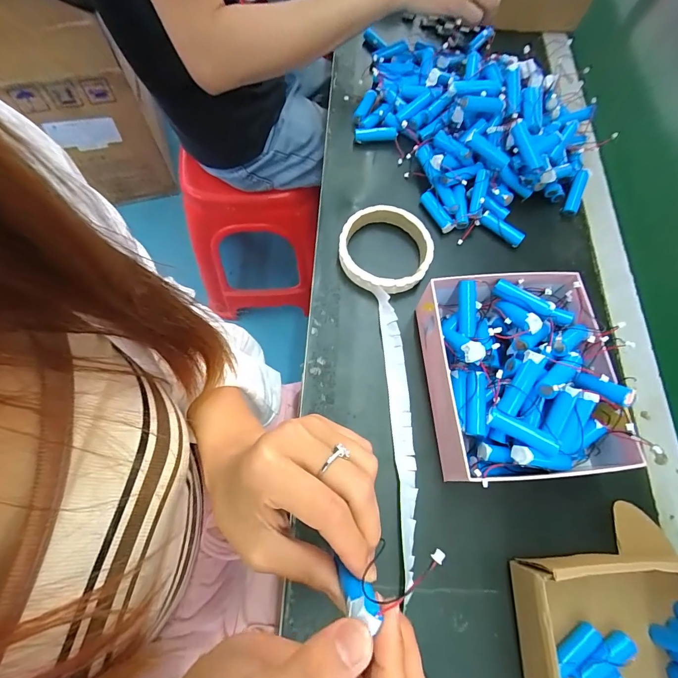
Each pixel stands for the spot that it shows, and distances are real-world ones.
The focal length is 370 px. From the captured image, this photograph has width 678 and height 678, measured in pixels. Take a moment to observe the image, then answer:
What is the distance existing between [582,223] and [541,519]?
12.31 inches

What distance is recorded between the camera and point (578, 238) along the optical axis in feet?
1.312

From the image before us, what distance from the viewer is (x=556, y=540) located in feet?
0.984

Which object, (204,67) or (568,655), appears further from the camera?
(204,67)

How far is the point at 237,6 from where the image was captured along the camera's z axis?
424 mm

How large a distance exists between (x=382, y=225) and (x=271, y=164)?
0.412 meters

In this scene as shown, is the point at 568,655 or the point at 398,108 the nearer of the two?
the point at 568,655

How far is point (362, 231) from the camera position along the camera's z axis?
0.412 meters

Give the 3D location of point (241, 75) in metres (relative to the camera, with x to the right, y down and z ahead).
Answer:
(-0.122, -0.331, 0.466)

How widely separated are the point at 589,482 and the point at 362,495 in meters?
0.249

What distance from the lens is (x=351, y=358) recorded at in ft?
1.162

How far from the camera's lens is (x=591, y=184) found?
42.4 cm

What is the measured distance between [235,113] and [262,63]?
0.570ft

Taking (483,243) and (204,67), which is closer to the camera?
(483,243)

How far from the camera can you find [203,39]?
1.395 feet

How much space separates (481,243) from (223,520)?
0.368 meters

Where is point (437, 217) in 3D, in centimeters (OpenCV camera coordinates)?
(10.8, -13.3, 40.4)

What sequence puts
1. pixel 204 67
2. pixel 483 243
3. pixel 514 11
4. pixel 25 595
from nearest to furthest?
pixel 25 595 < pixel 483 243 < pixel 204 67 < pixel 514 11

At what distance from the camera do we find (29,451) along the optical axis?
0.136m

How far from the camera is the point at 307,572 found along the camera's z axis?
18.1cm

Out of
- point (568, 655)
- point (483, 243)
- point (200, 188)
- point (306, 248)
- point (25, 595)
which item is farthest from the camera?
point (306, 248)

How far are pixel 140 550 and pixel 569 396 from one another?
0.290m

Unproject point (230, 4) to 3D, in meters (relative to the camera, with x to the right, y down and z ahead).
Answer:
(-0.126, -0.389, 0.429)
